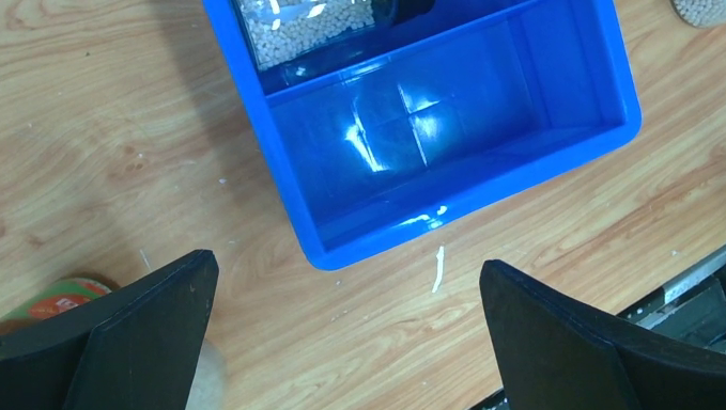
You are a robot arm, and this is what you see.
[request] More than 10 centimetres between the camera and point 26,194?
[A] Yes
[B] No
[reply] [A]
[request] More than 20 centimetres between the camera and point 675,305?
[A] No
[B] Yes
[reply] [B]
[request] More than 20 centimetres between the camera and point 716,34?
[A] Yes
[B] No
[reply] [A]
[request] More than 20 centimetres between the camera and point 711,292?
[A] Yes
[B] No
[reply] [A]
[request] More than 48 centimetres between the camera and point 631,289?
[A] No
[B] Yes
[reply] [A]
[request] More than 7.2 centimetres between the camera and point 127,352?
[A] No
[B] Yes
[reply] [B]
